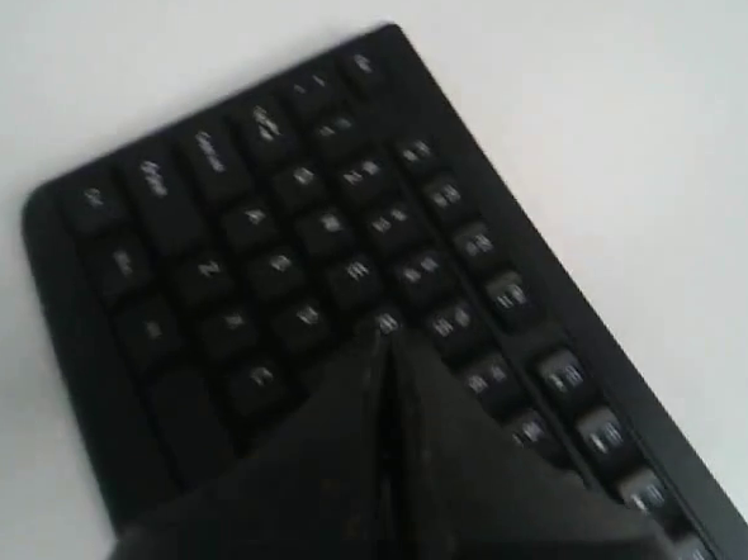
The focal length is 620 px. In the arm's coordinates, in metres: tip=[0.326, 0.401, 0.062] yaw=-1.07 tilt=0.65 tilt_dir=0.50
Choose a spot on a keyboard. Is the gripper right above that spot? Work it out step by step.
Keyboard: pixel (325, 205)
Where the gripper would land: (378, 410)
Offset right in the image ≈ -0.017 m
Offset up in the image ≈ 0.060 m
Image right, in the arm's axes = (cos(yaw), sin(yaw)) = (cos(-1.07), sin(-1.07)) = (0.480, -0.877)
Image up, in the arm's axes = (-sin(yaw), cos(yaw)) = (0.877, 0.480)
Move = offset right × image right + offset up × image up = -0.017 × (0.480, -0.877) + 0.060 × (0.877, 0.480) = (0.044, 0.044) m
Goal = tip + move = (0.326, 0.401) + (0.044, 0.044) = (0.370, 0.445) m
Distance to move = √(0.044² + 0.044²) = 0.062 m
Lined up (within 0.02 m)? 0.062 ≥ 0.02, so no
